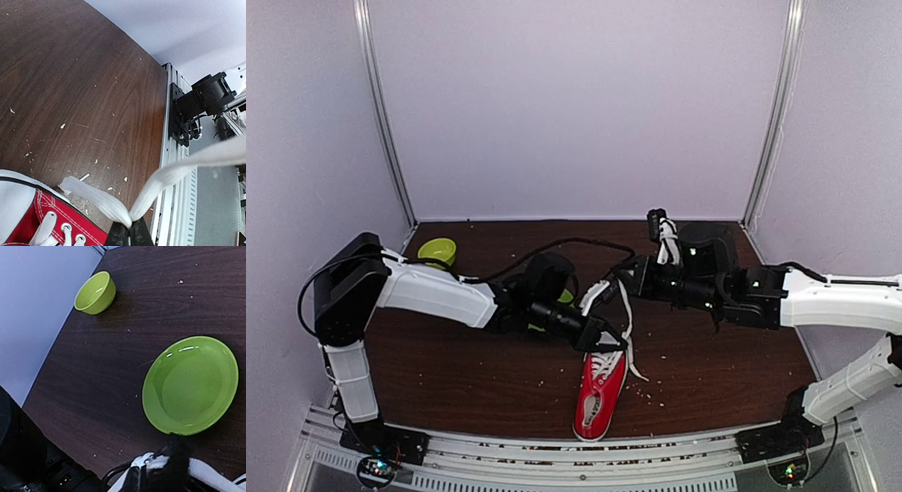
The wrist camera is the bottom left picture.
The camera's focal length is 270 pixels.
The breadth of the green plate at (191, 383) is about 14.9 cm.
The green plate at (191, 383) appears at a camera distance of 37.2 cm.
